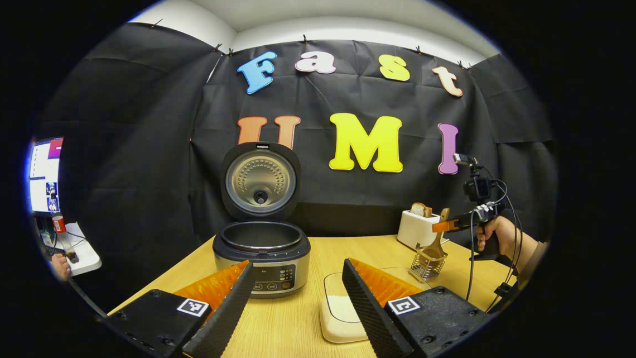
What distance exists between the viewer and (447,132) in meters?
0.670

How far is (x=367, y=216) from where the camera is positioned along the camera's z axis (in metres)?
0.763

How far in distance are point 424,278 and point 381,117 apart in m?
0.724

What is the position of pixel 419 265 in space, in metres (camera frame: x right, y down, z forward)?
(0.299, 0.270, 0.388)

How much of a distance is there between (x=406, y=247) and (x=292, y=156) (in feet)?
1.976

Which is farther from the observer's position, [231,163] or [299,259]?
[231,163]

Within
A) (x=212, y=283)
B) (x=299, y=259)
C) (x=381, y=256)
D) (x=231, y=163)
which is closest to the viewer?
(x=212, y=283)

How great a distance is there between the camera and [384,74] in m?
0.724

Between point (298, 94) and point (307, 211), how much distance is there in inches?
25.18

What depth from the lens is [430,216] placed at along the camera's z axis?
1.960ft

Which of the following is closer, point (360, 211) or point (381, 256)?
point (381, 256)

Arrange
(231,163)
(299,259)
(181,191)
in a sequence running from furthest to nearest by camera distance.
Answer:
(181,191) → (231,163) → (299,259)

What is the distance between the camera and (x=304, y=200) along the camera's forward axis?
752 millimetres

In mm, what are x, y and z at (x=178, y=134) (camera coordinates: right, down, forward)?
(-691, -269, 665)

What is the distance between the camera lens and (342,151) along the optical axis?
751mm

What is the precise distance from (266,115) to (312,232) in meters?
0.671

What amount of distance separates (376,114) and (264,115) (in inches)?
20.89

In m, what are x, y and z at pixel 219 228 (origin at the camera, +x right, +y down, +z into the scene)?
(-0.492, 0.281, 0.758)

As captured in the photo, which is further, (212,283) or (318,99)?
(318,99)

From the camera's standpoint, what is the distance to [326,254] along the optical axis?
57.9 centimetres

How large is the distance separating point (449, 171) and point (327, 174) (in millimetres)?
603

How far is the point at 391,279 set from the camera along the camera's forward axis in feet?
0.323

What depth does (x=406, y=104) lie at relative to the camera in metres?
0.718
